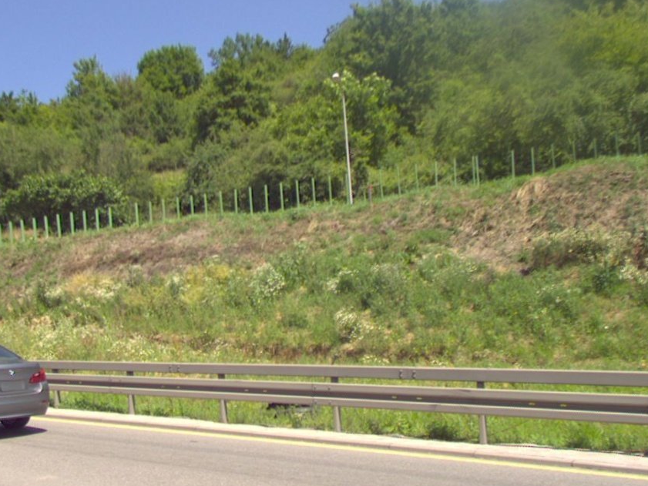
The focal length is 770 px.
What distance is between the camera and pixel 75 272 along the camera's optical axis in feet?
92.0

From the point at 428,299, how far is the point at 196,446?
11.9 meters

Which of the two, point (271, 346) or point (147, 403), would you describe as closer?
point (147, 403)

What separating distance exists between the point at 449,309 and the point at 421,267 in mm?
1747

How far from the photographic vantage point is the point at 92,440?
10001 millimetres

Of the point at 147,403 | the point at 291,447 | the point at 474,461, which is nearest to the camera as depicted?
the point at 474,461

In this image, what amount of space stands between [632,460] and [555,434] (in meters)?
2.37

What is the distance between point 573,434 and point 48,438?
7177 mm

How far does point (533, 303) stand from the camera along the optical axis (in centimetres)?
1975

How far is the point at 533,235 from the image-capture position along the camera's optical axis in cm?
2266

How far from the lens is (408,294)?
20.6 m

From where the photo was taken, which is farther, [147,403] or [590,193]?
[590,193]

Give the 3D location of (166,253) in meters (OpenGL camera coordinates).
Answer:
(-5.69, -0.30, -27.63)

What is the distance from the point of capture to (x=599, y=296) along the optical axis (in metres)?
19.5

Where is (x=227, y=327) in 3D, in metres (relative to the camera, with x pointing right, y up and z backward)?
(-2.73, -2.35, -21.87)

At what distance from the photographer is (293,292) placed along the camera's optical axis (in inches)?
901

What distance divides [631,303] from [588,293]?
37.1 inches

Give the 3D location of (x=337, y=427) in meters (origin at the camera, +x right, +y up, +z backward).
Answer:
(0.19, -2.48, -10.73)

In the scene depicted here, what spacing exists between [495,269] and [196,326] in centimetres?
828

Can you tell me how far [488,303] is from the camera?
20.1m

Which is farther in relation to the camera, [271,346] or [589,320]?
[271,346]

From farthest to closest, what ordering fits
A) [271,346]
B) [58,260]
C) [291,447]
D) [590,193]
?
[58,260] > [590,193] > [271,346] > [291,447]

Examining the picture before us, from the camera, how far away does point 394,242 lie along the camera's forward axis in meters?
24.5
